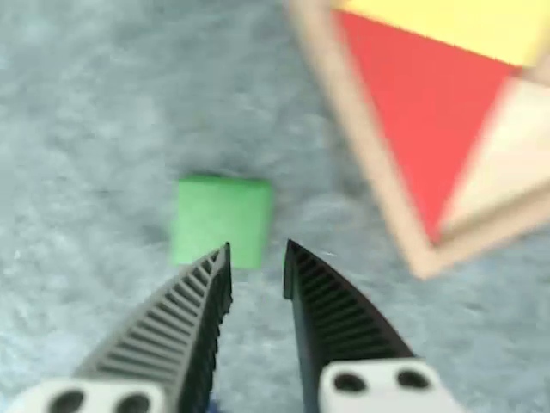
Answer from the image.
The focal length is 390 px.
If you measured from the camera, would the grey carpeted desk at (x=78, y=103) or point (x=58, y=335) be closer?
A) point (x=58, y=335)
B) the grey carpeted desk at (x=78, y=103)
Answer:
B
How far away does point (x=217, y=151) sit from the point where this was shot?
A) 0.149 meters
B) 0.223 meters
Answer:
A
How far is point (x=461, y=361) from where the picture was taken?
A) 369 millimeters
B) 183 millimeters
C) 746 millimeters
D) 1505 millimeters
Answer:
B
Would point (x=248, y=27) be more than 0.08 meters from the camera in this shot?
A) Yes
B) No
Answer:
A
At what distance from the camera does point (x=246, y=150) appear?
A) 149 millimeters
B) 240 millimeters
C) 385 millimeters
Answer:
A
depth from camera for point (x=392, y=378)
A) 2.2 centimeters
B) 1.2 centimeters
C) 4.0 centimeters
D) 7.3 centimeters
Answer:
D
